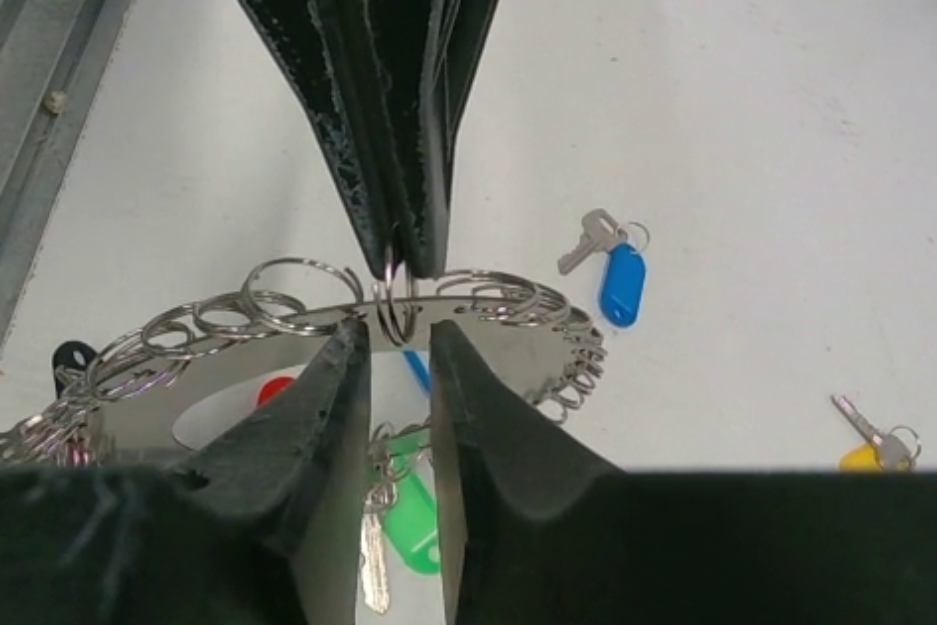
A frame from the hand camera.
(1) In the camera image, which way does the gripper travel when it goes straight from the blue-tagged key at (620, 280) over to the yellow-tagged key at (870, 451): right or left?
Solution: Right.
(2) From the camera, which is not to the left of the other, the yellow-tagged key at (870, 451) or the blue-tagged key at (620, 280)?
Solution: The yellow-tagged key.
